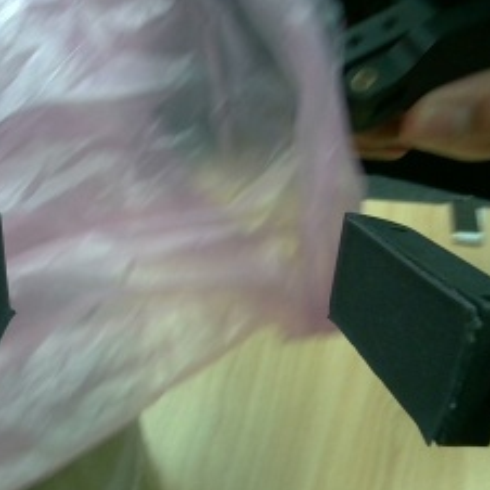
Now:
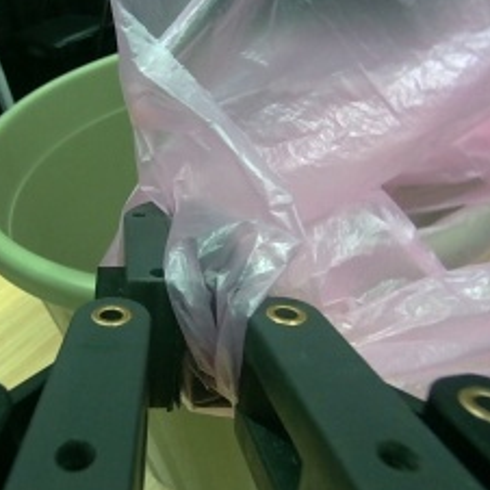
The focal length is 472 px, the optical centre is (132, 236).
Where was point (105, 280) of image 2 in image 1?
on the gripper
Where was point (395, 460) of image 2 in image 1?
on the gripper
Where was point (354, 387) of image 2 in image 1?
on the gripper
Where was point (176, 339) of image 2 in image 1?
on the gripper
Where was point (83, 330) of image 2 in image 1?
on the gripper
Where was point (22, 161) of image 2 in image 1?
out of view
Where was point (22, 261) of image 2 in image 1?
out of view
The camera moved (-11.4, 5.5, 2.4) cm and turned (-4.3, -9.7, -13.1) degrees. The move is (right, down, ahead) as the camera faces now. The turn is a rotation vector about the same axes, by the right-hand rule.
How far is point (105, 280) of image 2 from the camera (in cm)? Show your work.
Same point in image 1: it moves with the camera, so can't triangulate
Estimated depth ~ 9.5 cm
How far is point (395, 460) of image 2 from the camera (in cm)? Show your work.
Same point in image 1: it moves with the camera, so can't triangulate
Estimated depth ~ 4.9 cm
